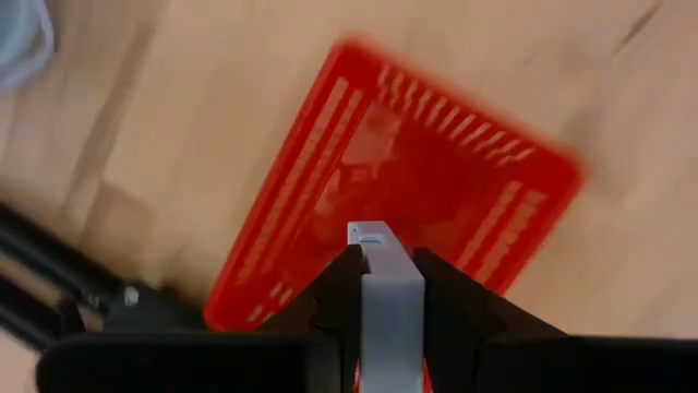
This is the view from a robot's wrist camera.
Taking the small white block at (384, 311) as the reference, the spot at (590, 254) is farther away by twelve centimetres.
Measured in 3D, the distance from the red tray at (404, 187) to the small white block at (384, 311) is thirteen centimetres.
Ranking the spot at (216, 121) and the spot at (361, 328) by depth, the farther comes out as the spot at (216, 121).
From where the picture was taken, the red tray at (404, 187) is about twenty centimetres away.
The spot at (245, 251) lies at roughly seventeen centimetres from the camera.
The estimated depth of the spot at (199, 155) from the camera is twenty-two centimetres.
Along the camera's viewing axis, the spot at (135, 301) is twenty-two centimetres out.
